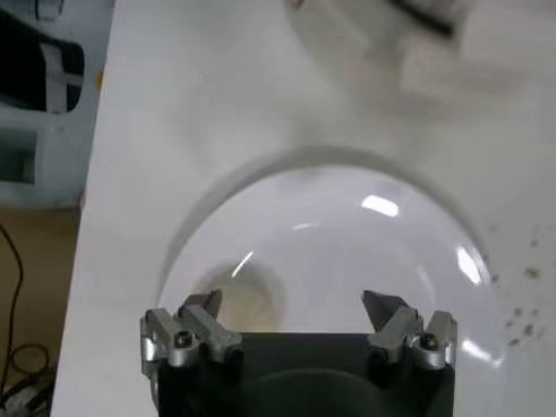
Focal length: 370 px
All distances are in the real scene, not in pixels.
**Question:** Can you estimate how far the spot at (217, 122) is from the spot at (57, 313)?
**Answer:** roughly 94.8cm

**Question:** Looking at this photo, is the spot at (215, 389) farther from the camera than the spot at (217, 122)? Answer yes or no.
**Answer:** no

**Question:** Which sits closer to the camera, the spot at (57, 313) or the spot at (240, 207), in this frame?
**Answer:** The spot at (240, 207), by the look of it.

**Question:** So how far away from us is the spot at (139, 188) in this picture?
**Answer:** 35.2cm.

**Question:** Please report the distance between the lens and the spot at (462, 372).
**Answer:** 35.3cm, roughly.

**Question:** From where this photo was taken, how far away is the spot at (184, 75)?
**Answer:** About 36.4cm from the camera.

